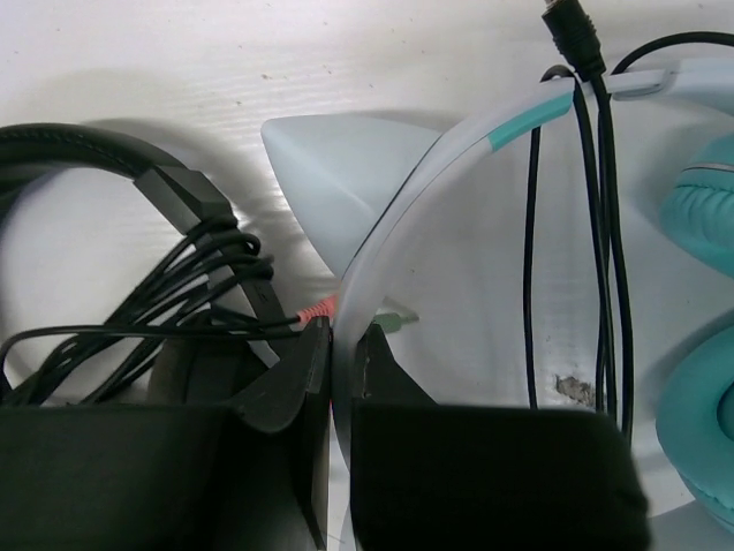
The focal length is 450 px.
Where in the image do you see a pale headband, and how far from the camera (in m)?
(405, 204), 0.114 m

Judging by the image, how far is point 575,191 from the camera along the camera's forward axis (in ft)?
0.60

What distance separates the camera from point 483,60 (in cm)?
17.4

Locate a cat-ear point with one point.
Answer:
[320,172]

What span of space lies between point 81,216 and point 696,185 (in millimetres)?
240

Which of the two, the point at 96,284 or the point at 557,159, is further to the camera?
the point at 96,284

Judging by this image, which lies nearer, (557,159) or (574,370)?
(557,159)

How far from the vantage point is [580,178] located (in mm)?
181

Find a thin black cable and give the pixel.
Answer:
(604, 253)

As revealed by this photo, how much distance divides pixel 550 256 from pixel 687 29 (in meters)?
0.10

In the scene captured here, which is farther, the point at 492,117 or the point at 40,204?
the point at 40,204

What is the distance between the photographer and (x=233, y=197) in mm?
195

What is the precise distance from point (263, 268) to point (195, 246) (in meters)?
0.03

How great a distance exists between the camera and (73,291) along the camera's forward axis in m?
0.21

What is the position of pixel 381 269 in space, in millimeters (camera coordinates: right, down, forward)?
(4, -2, 118)

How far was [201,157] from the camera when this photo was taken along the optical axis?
19.2 cm

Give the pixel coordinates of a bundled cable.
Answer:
(136,333)

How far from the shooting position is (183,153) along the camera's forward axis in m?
0.19

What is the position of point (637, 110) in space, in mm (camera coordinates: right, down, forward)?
(104, -64, 173)

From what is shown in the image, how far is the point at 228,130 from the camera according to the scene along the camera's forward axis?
188 mm
